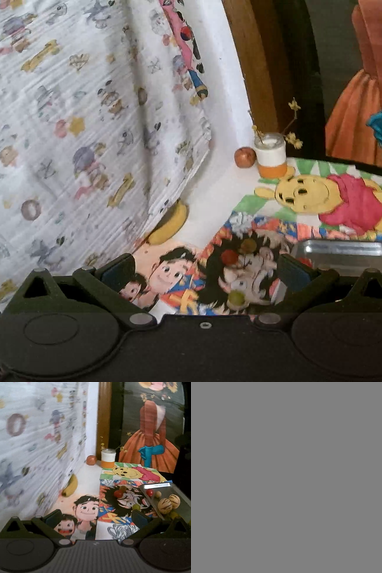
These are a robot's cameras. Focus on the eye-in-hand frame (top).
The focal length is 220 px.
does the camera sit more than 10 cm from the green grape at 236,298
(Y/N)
Y
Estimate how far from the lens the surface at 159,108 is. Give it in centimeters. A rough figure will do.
44 cm
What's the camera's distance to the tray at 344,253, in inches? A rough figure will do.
12 in
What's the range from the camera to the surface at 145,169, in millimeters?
434 mm
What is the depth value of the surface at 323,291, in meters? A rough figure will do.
0.06 m
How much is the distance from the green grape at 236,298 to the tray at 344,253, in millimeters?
207 mm
